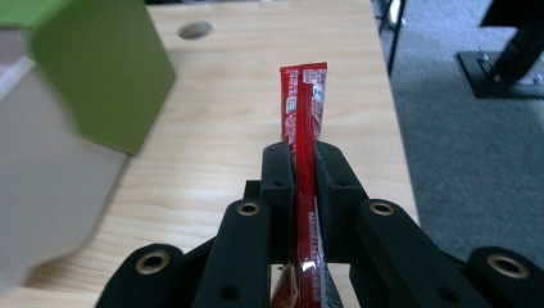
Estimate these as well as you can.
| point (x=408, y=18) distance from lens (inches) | 58 |
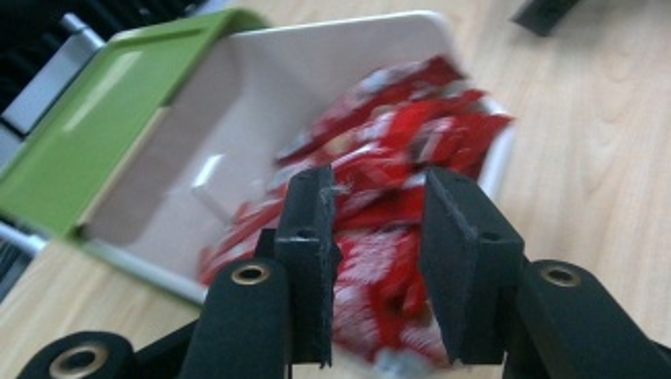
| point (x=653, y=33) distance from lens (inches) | 10 |
